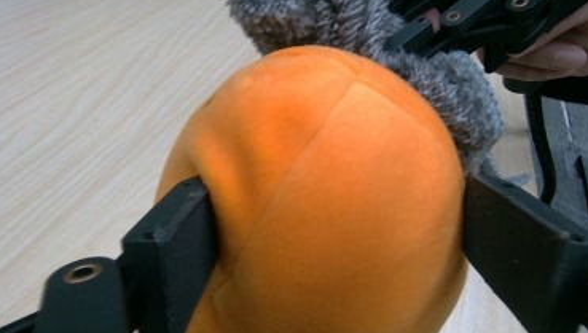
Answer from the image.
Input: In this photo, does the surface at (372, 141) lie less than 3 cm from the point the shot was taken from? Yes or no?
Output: no
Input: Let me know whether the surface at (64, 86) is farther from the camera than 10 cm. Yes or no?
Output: yes
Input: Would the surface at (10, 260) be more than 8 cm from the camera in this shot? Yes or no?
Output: yes
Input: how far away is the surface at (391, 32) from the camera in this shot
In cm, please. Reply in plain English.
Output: In camera coordinates, the surface at (391, 32) has a depth of 12.4 cm.
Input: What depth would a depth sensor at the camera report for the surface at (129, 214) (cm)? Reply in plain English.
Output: The surface at (129, 214) lies at roughly 21.8 cm from the camera.
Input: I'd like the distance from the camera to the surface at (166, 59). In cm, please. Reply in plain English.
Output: Measured from the camera, the surface at (166, 59) is 34.3 cm away.
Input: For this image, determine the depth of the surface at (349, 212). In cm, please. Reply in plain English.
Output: The distance between the lens and the surface at (349, 212) is 7.4 cm.
